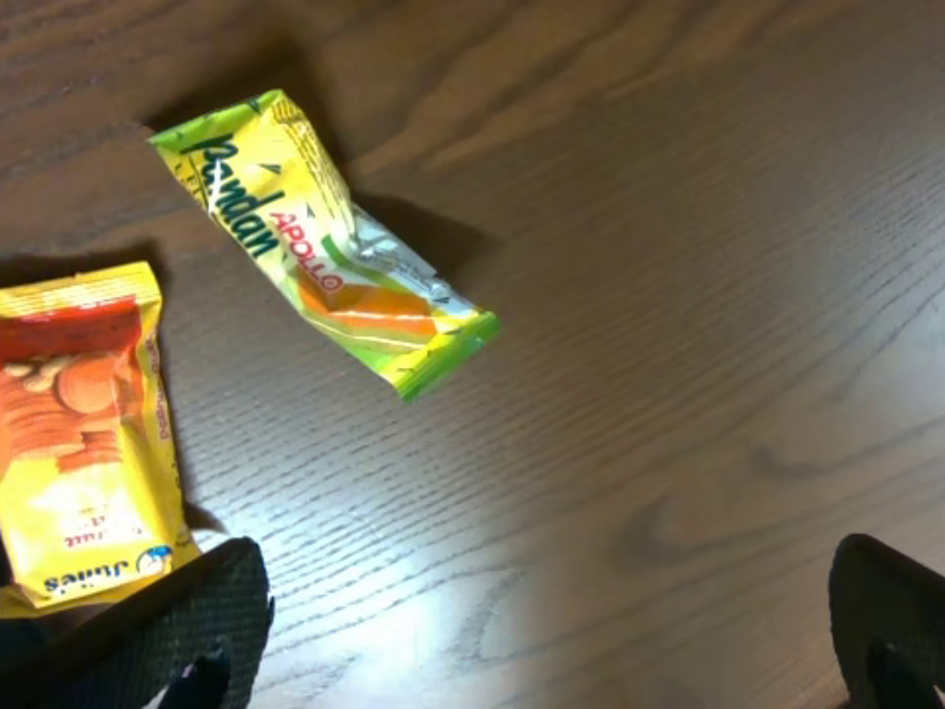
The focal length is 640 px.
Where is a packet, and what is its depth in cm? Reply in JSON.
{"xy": [48, 343], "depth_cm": 20.1}
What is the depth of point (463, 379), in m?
0.266
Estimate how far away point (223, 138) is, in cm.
19.4
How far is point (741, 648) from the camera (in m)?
0.351
